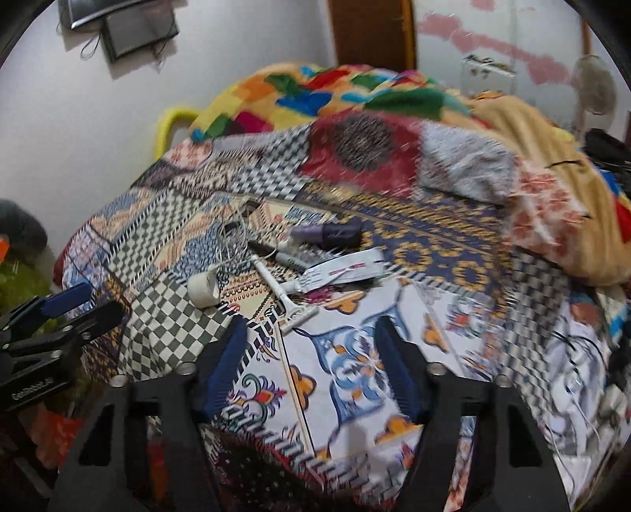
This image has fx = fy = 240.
Point to the white razor, then give the depth in centimeters.
<284, 299>, 24.2 cm
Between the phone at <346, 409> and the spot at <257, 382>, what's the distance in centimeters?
I'd need a view that shows the phone, and this one doesn't.
Locate the white tape roll with one point.
<203, 290>
Give a pixel on a white wrapper, and its distance along the optical axis in centimeters.
<343, 272>, 23.6 cm
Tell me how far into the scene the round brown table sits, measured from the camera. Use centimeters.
I can't tell, because I don't see any round brown table.
